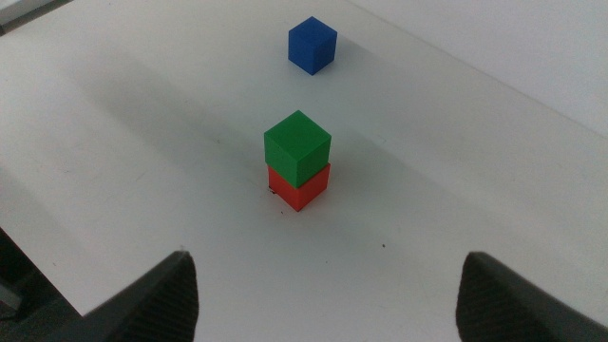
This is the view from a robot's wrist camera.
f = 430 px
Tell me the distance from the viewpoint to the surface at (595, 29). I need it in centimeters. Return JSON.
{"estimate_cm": 50.2}
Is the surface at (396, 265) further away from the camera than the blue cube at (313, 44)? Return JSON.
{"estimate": false}
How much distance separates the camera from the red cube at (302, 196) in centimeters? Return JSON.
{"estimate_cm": 48.2}
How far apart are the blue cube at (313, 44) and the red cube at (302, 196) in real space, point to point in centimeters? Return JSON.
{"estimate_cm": 22.1}
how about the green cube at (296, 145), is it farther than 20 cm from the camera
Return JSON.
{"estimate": true}
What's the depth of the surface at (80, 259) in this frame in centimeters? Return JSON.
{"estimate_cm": 45.2}
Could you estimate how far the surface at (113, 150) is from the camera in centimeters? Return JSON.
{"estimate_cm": 53.0}
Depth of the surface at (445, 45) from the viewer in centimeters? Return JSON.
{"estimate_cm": 65.8}
